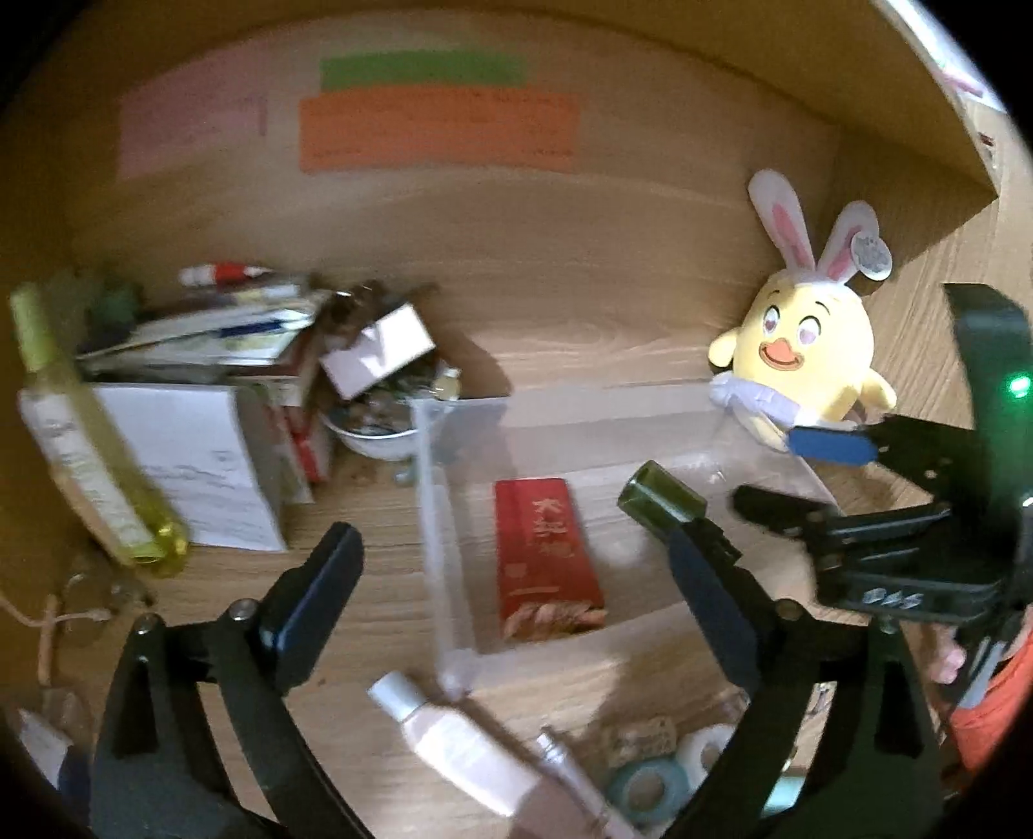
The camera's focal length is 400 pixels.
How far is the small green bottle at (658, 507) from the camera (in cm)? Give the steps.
Real size ≈ 4.0 cm
Endpoints: (643, 527), (681, 480)
Size in the image = √((681 − 643)² + (527 − 480)²) = 60 px
Distance from the camera = focal length × real size / size in the image = 400 × 4.0 / 60 = 26.7 cm
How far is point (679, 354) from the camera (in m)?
0.41
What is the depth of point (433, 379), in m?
0.29
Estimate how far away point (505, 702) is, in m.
0.17
